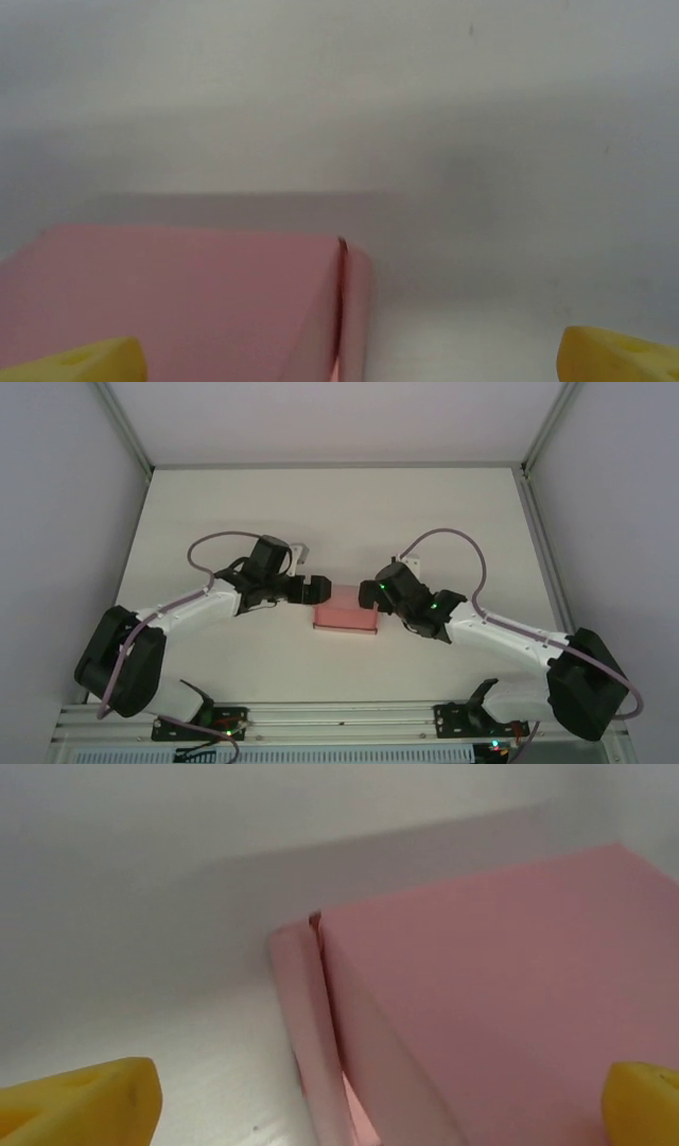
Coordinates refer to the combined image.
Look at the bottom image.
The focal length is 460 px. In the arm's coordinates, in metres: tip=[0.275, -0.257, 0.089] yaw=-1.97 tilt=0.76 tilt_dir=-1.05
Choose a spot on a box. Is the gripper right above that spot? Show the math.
Box: at (553, 1005)
Spot straight below the gripper: (272, 1036)
Gap right in the image ≈ 0.051 m
Gap up in the image ≈ 0.013 m
Image right, in the arm's axes = (cos(yaw), sin(yaw)) = (cos(-1.97), sin(-1.97)) = (-0.389, -0.921)
Image up, in the arm's axes = (-sin(yaw), cos(yaw)) = (0.921, -0.389)
Move = gap right × image right + gap up × image up = 0.051 × (-0.389, -0.921) + 0.013 × (0.921, -0.389) = (-0.008, -0.052) m
Target = tip + move = (0.275, -0.257) + (-0.008, -0.052) = (0.267, -0.309) m
Length of the move = √((-0.008)² + (-0.052)²) = 0.053 m
Lined up (within 0.02 m)? 0.053 ≥ 0.02, so no
